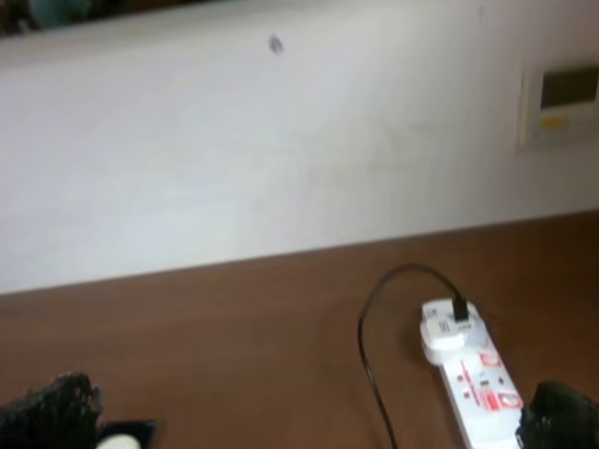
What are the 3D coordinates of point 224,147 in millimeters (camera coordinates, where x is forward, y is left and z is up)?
(687, 111, 115)

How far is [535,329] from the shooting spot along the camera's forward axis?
54.6cm

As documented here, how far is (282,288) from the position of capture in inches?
27.53

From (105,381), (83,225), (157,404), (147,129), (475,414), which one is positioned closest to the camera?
(475,414)

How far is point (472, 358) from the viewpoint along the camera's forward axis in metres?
0.49

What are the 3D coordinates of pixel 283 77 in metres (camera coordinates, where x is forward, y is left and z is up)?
(0.639, 0.022, 0.205)

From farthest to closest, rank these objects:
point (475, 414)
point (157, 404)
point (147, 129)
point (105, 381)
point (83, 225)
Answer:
point (83, 225) > point (147, 129) > point (105, 381) > point (157, 404) > point (475, 414)

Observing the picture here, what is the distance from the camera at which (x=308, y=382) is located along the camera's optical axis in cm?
53.3

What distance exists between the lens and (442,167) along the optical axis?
70.8 centimetres

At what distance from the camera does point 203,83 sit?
641 mm

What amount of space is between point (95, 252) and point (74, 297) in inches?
3.21

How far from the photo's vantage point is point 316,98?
65.4cm

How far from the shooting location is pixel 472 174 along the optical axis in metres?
0.71

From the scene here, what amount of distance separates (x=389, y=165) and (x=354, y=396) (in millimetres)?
357

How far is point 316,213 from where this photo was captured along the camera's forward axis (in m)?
0.75

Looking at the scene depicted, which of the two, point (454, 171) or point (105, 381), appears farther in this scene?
point (454, 171)

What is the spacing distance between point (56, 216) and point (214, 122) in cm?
30.7

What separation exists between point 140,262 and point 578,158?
0.74 m

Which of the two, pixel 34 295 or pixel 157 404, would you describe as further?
pixel 34 295

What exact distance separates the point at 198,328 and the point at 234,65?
0.37 m

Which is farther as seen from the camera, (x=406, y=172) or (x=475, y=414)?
(x=406, y=172)

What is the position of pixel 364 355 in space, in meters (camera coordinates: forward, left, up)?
(0.554, -0.081, -0.162)

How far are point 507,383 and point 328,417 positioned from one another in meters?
0.19
